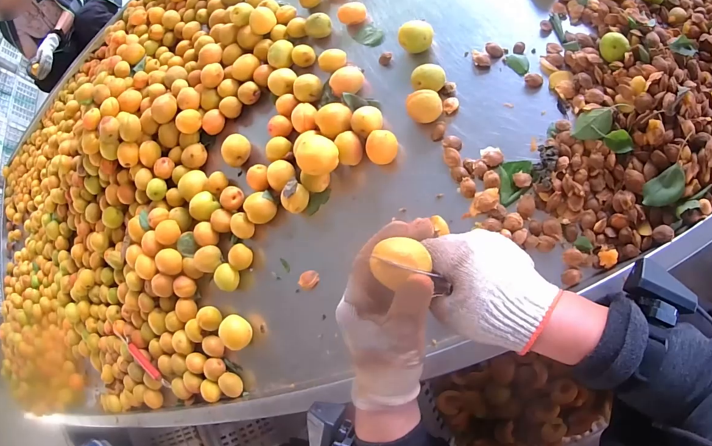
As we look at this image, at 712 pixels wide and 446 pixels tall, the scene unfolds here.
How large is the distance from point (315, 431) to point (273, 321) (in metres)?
0.26

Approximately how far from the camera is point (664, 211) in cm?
30.5

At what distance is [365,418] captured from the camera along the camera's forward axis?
0.932ft

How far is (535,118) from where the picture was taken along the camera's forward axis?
415mm

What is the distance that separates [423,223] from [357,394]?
0.15 meters

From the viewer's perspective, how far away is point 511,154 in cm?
41.7

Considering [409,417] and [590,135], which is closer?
[409,417]

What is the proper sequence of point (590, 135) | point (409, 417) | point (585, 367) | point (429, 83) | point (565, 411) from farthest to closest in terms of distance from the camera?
1. point (565, 411)
2. point (429, 83)
3. point (590, 135)
4. point (409, 417)
5. point (585, 367)

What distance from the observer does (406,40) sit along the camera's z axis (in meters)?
0.46

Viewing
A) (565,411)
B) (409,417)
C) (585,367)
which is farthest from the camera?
(565,411)

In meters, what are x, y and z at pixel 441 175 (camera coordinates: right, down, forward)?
(0.103, -0.056, 0.441)

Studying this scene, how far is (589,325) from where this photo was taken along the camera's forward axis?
228mm

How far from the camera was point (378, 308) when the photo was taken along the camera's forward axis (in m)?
0.28

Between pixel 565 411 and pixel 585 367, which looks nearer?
pixel 585 367

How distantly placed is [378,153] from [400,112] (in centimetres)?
8.0

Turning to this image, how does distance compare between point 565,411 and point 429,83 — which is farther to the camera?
point 565,411

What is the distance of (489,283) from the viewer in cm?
24.6

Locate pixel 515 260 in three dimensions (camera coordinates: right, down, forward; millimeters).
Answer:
(119, 30, 264)

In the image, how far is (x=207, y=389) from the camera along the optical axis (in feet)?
1.63

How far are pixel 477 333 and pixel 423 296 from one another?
0.164 ft

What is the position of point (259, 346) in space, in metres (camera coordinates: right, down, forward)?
(-0.155, 0.195, 0.557)

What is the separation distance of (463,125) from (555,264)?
205 millimetres

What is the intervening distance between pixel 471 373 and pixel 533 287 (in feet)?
1.37
